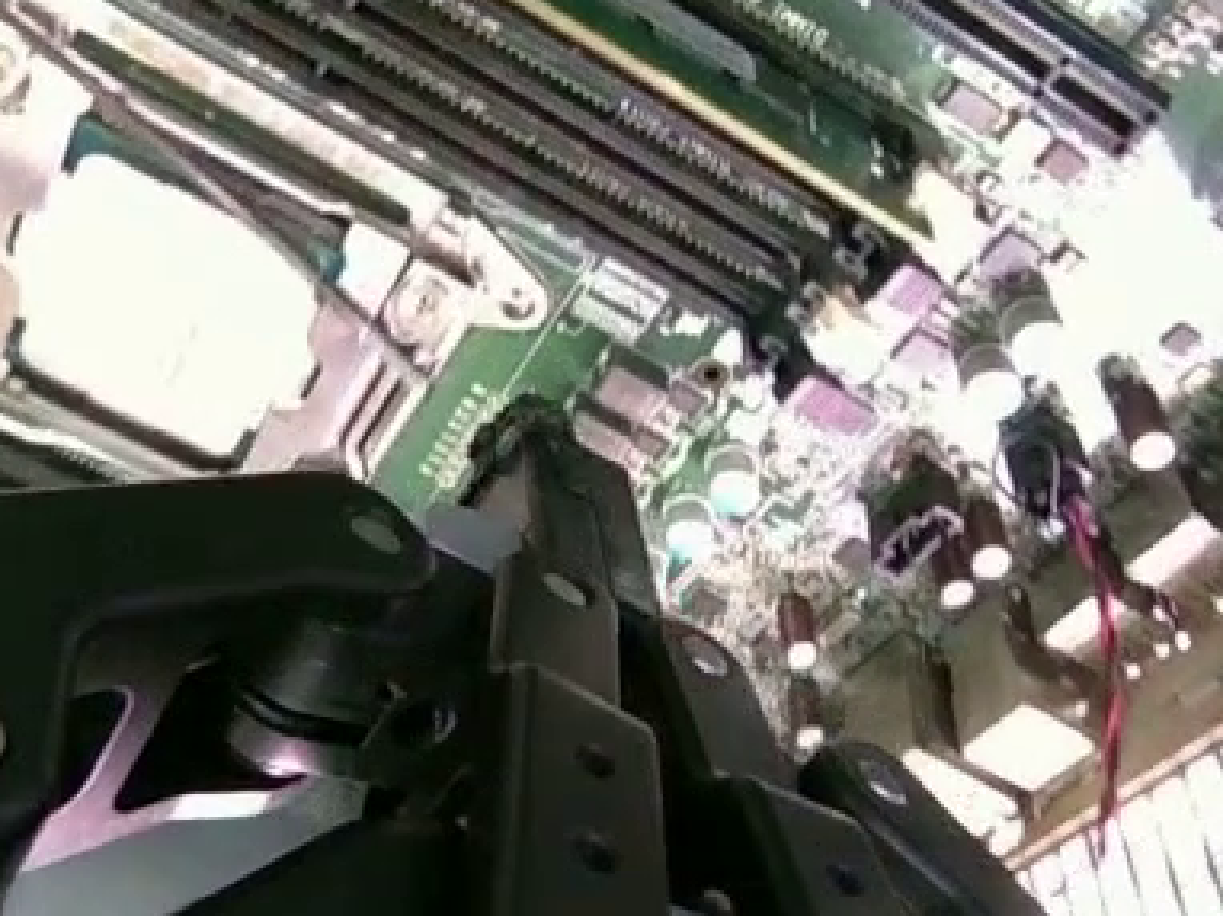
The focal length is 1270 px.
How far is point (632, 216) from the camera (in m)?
0.181
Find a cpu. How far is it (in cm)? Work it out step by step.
Location: (164, 305)
Edges: (23, 239), (301, 378)
Apparent span = sqrt((301 - 23)^2 + (378 - 239)^2) = 311 px
Actual span ≈ 4.7 cm
Distance = focal length * actual span / apparent span = 1270 * 4.7 / 311 = 19.2 cm
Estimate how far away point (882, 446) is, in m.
0.203
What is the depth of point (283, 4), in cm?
16.9
